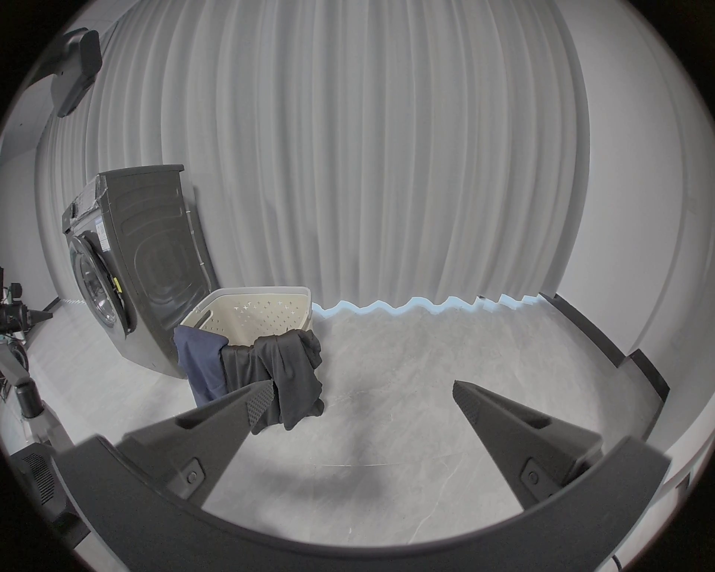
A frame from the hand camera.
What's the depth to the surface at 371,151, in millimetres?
roughly 705 mm
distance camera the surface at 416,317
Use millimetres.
roughly 1048 mm
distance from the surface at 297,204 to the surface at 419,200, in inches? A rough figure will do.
roughly 22 in
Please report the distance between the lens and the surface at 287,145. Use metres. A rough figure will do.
roughly 0.70 m
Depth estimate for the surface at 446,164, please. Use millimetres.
roughly 739 mm
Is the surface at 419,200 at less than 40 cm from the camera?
nope
